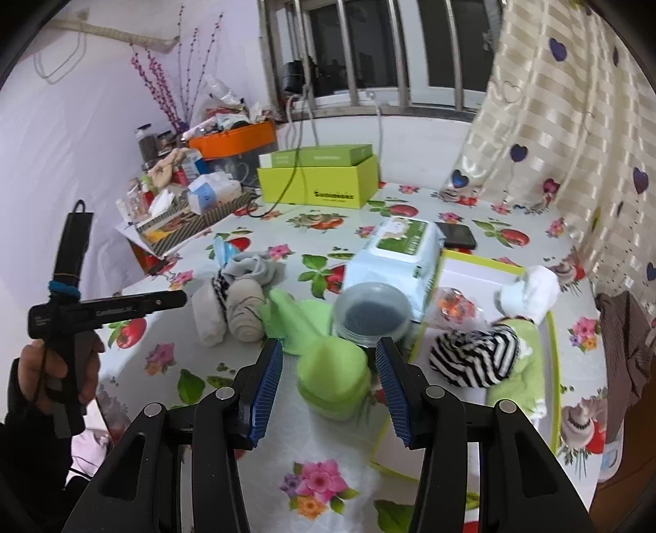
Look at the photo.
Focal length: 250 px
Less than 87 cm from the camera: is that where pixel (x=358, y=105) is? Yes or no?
Yes

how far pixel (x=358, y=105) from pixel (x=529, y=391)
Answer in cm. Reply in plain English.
Measured point to point, pixel (x=358, y=105) and pixel (x=529, y=391) are 70.7 cm apart.

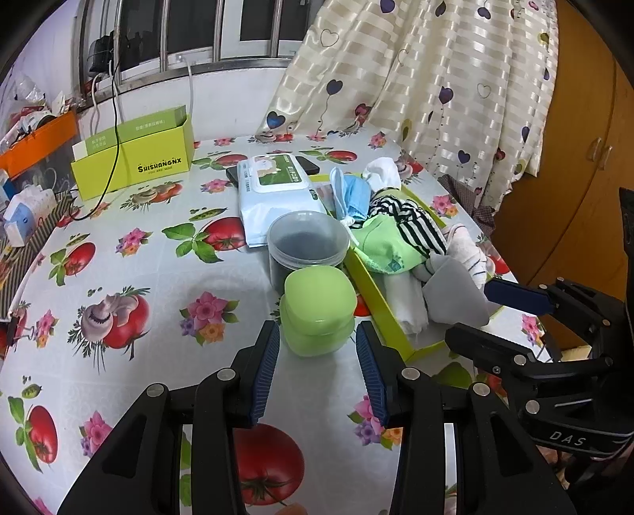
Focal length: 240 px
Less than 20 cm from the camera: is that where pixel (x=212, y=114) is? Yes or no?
No

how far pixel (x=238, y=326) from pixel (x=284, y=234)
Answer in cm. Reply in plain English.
Measured point to point, pixel (x=238, y=326) and pixel (x=284, y=234) are 9.2 cm apart.

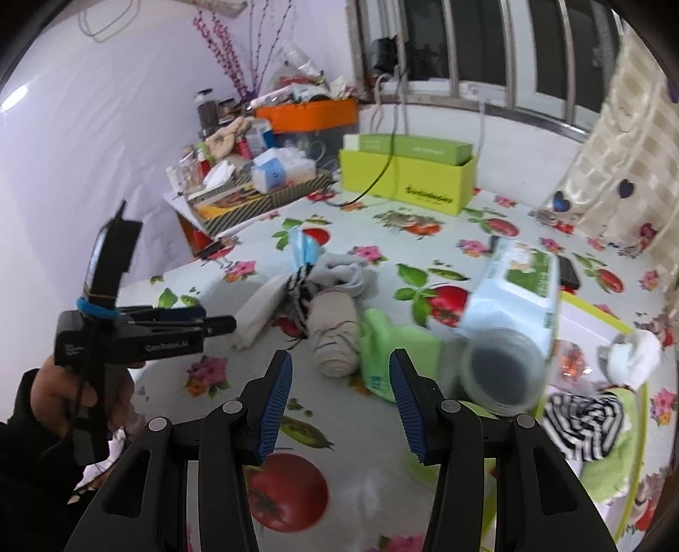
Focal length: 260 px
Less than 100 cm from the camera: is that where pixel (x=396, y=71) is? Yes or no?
Yes

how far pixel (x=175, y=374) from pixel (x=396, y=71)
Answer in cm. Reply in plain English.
Measured point to point, pixel (x=175, y=374) and pixel (x=396, y=71) are 79.3 cm apart.

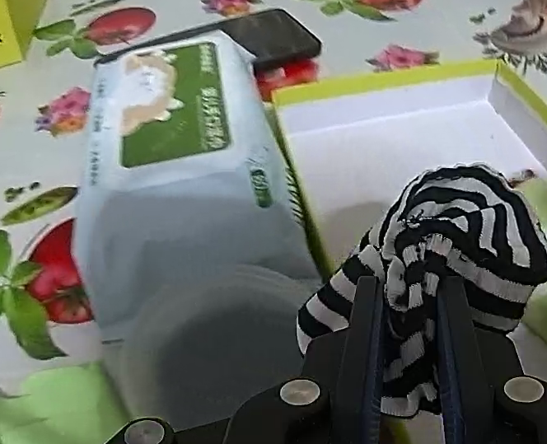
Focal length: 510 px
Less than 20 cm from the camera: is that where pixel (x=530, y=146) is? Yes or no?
No

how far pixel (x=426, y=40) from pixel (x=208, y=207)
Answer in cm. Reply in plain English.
Measured point to point, pixel (x=426, y=40) and pixel (x=208, y=207) are 26.8 cm apart.

